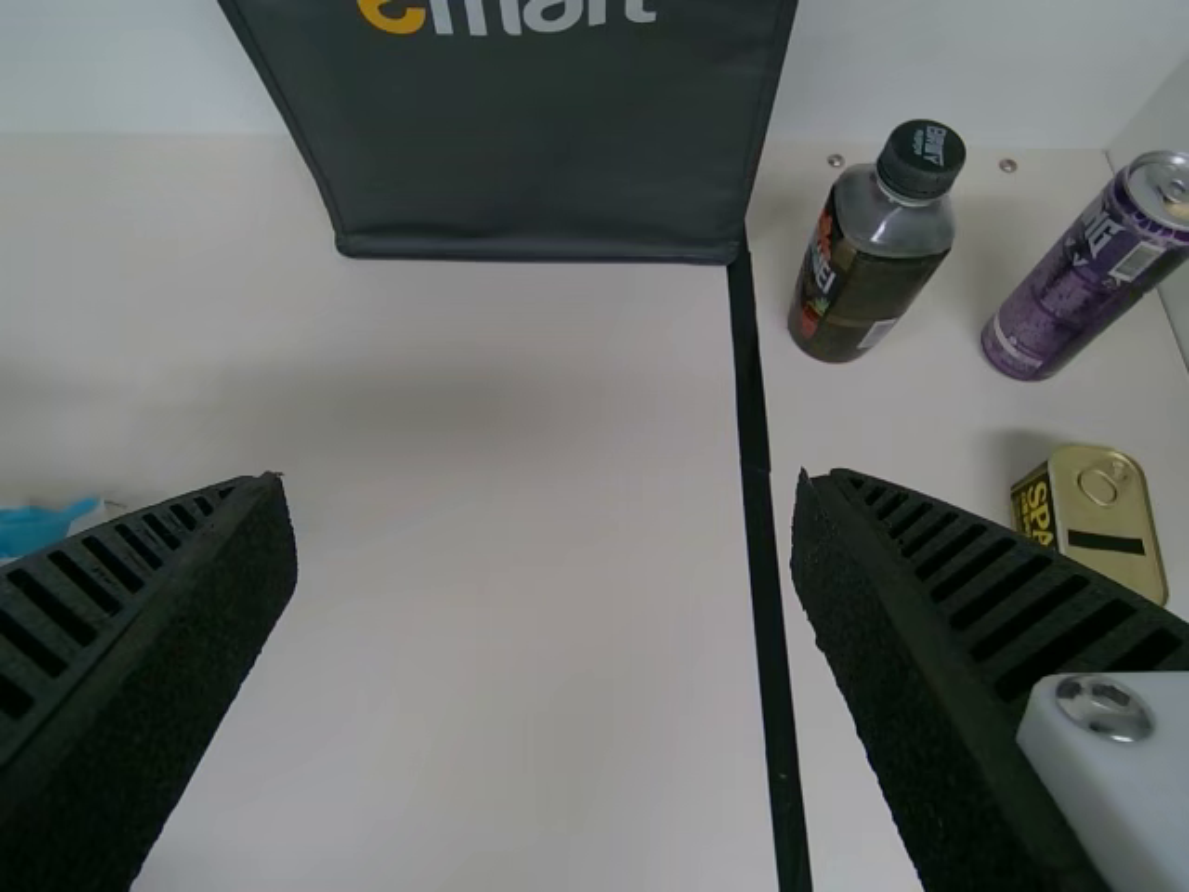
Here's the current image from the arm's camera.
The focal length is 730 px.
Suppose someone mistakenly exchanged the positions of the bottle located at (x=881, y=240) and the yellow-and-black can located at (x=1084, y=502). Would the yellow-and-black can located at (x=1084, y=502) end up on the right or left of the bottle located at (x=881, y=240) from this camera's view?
left
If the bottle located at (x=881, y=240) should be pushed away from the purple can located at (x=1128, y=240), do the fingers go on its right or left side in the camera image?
right
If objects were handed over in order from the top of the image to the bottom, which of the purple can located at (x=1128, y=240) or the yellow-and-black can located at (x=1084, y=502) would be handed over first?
the purple can
